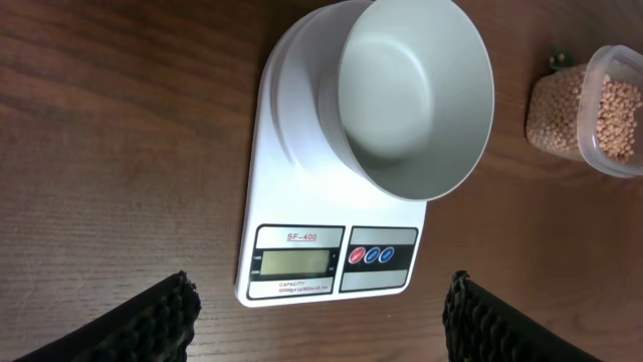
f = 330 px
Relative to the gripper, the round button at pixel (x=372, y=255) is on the right.
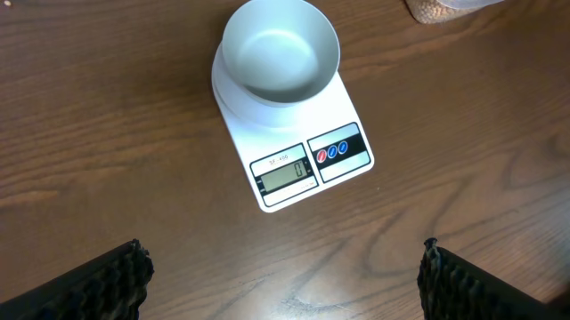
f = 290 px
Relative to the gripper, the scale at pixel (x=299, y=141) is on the right.
